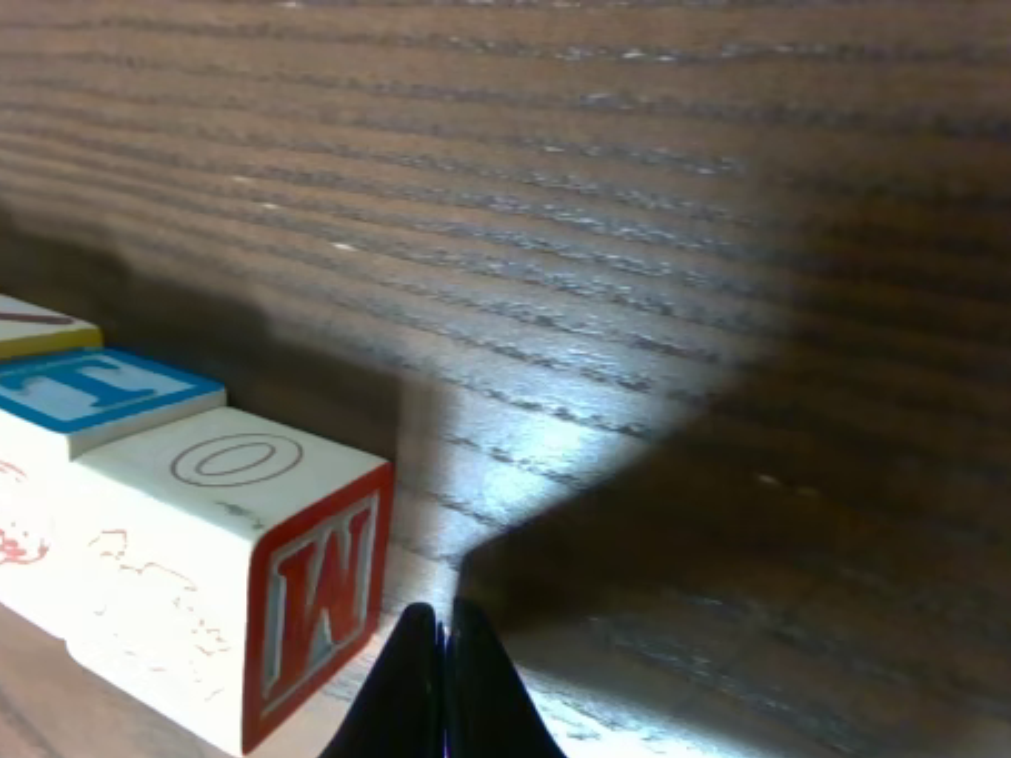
**the cream block at (227,510), width
Reply in plain English.**
The estimated width of the cream block at (227,510) is 4.3 centimetres.

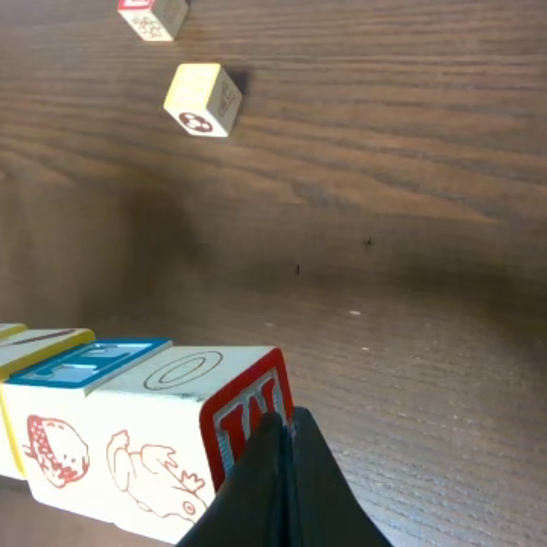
**the bird block at (204,99), width
Reply in plain English.**
The estimated width of the bird block at (204,99) is 4.1 centimetres.

